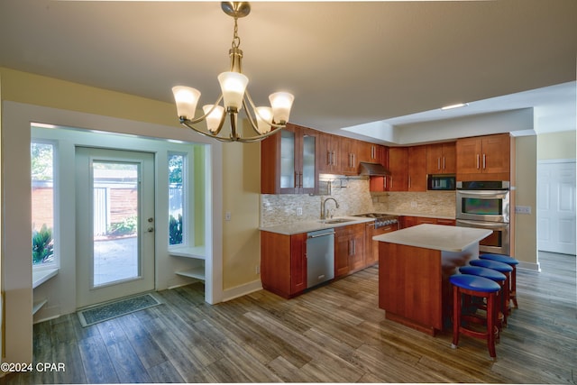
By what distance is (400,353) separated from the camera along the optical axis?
2.23 metres

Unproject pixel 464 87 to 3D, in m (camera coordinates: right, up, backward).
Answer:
(1.64, 0.98, -2.39)

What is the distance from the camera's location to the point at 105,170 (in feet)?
10.9

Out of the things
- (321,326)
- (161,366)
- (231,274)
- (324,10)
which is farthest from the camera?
(231,274)

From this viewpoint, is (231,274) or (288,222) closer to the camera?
(231,274)

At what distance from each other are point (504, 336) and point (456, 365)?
2.73 ft

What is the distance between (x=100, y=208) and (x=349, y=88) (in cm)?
332

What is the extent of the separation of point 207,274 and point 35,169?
2.22 metres

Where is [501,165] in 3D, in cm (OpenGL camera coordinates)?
(350, 44, -422)

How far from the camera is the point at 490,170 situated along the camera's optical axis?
14.2 feet

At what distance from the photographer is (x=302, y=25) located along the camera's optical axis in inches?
58.9

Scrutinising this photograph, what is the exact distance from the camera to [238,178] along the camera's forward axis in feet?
11.5

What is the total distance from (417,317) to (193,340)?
222 cm

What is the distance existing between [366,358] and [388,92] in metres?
2.45

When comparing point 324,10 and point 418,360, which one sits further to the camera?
point 418,360

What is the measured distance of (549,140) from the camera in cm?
553

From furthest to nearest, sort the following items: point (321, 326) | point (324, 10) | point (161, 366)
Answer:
point (321, 326)
point (161, 366)
point (324, 10)

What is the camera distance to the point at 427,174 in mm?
5219

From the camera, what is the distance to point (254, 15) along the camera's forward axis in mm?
1415

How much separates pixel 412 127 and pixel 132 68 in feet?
15.9

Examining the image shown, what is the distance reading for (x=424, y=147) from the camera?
5312 millimetres

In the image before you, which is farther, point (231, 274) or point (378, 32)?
point (231, 274)

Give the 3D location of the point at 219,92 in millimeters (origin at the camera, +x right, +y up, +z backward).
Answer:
(-683, 991, -2547)
